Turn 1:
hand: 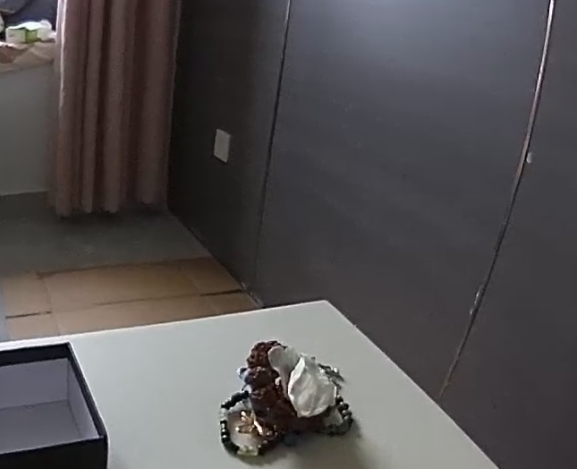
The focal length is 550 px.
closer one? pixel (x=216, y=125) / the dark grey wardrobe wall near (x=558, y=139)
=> dark grey wardrobe wall near (x=558, y=139)
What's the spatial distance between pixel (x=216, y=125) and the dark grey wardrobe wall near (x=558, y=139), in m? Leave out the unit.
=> 1.14
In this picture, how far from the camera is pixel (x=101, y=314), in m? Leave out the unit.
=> 1.34
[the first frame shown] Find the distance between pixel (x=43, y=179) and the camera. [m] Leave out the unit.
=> 1.85
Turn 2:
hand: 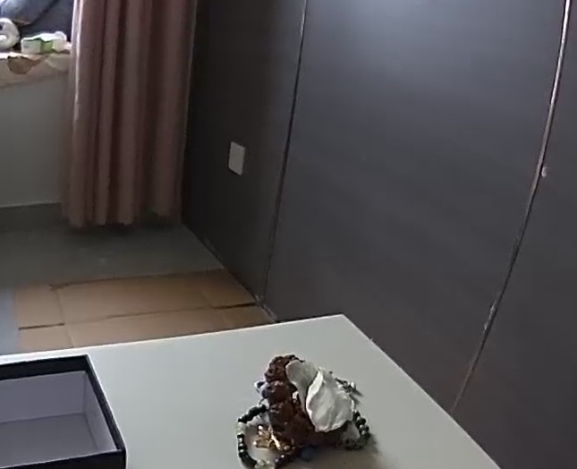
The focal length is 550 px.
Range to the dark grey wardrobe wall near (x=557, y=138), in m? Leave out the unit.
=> 0.76
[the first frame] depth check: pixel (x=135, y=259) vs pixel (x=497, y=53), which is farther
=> pixel (x=135, y=259)
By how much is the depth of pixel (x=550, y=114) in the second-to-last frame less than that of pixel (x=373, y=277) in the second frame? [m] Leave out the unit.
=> 0.40
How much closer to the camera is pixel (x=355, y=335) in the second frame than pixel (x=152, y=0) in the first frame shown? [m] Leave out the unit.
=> 1.08
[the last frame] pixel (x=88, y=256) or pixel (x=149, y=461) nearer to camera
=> pixel (x=149, y=461)
